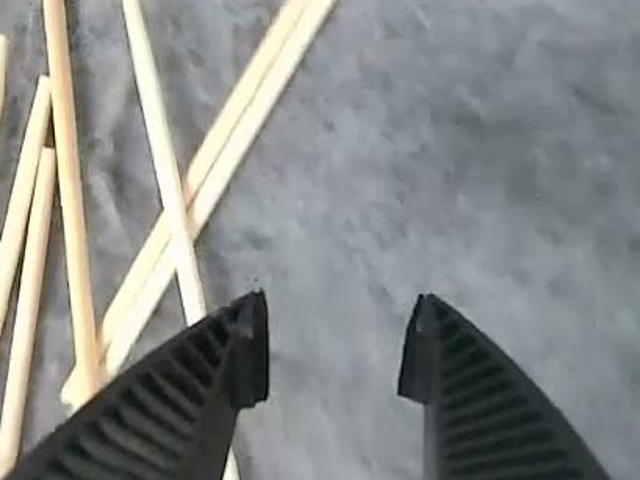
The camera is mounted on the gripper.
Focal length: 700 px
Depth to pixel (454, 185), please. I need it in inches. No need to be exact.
8
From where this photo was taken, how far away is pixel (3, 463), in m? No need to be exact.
0.21
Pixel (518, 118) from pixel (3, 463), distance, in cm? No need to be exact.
18
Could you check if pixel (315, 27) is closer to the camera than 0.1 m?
No
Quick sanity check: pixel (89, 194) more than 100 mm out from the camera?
Yes
